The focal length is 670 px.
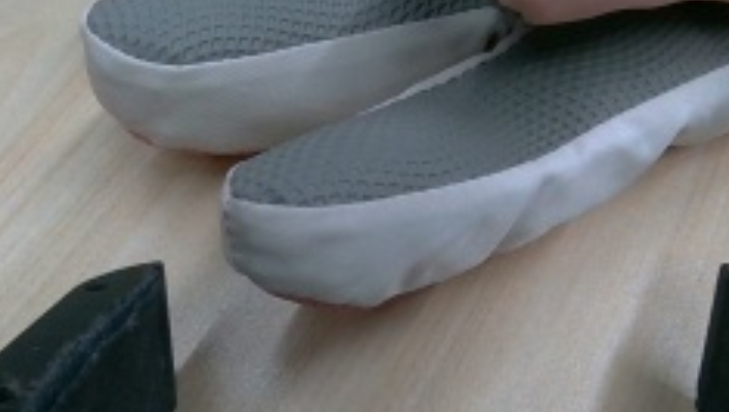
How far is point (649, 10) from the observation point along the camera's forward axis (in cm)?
11.0

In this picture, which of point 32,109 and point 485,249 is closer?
point 485,249

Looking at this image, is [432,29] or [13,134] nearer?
[432,29]

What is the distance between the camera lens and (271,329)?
0.107 m

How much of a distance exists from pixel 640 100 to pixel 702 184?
29 mm

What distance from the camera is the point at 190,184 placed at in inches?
4.81

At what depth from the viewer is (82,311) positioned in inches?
2.94

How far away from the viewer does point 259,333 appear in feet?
0.350

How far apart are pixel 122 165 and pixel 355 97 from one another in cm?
4.7

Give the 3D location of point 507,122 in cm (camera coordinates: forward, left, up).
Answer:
(9.7, -2.1, 1.2)

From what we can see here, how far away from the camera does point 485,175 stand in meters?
0.092

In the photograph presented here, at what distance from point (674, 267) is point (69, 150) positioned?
110 millimetres

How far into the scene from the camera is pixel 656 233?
0.380ft

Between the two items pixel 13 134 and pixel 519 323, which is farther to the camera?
pixel 13 134

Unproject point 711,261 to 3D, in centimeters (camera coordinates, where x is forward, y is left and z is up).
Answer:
(11.3, -5.9, -1.0)

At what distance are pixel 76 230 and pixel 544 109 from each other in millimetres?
81

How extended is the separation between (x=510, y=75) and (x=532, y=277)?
3.3 centimetres

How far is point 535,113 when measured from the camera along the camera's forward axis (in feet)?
0.324

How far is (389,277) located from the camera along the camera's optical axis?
90 mm

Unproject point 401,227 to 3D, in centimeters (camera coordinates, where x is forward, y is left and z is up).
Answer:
(8.8, -0.5, -0.3)

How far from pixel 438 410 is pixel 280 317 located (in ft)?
0.096
